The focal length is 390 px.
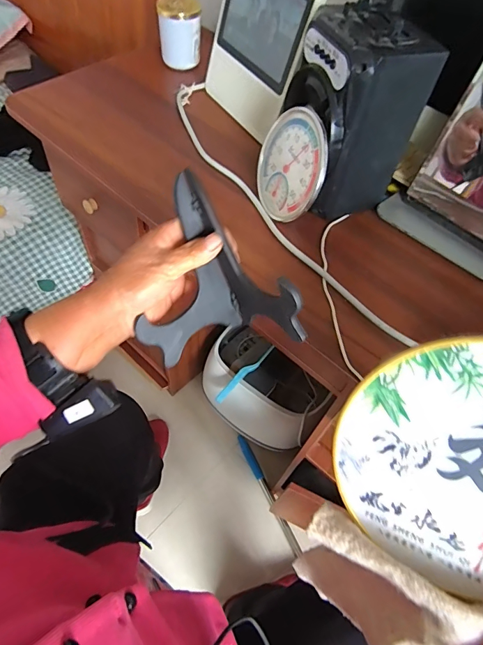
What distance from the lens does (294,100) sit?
1.676 ft

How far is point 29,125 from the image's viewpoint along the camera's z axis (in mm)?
625

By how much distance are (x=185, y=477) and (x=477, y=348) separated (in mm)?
893

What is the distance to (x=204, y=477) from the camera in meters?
1.015

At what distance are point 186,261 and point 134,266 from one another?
0.044m

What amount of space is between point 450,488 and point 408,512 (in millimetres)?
39

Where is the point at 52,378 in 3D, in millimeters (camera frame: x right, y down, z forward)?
(-163, 49, 330)

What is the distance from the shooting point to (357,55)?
0.414 m

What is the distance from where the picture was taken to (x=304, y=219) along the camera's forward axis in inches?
21.51

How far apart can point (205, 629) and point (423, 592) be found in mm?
236

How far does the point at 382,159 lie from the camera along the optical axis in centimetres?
49.6

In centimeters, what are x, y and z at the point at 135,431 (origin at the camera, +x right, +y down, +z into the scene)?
(-17.7, 18.4, 63.4)

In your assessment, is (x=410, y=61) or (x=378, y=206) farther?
(x=378, y=206)

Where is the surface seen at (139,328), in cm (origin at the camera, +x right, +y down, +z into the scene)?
(-9.2, 0.7, 35.0)

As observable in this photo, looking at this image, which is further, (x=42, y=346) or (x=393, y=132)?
(x=393, y=132)

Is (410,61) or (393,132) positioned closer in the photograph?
(410,61)

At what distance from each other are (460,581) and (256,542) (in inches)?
28.63

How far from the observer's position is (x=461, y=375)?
0.274 metres

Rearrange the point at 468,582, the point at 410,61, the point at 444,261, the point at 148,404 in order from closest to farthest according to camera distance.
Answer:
the point at 468,582, the point at 410,61, the point at 444,261, the point at 148,404

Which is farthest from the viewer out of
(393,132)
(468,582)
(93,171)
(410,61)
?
(93,171)

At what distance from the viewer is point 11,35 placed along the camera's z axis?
3.621 ft

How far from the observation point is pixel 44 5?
1.110 meters

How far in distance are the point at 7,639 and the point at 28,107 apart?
0.711m
